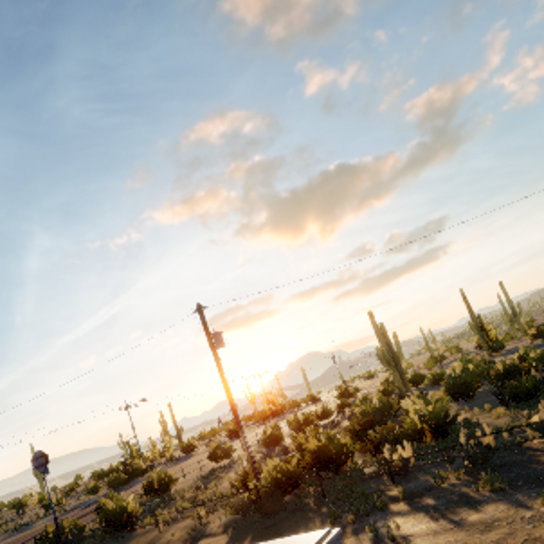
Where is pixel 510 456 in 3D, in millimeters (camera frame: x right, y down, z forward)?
(6963, 5723, 18205)

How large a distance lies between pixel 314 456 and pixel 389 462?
5.53m

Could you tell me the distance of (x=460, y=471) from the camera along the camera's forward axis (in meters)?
17.4

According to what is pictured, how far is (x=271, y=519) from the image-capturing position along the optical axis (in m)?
18.9

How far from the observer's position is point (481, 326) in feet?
249

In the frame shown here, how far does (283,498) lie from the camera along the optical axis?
2184cm

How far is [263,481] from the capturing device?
70.7 ft

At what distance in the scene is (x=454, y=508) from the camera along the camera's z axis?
1432 centimetres

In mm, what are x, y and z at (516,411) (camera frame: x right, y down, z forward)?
(9798, 6028, 25267)

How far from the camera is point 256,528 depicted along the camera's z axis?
1827 cm

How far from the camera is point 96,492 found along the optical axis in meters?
50.9

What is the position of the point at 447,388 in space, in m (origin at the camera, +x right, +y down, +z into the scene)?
(9.97, 7.19, 35.48)

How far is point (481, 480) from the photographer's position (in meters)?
15.6
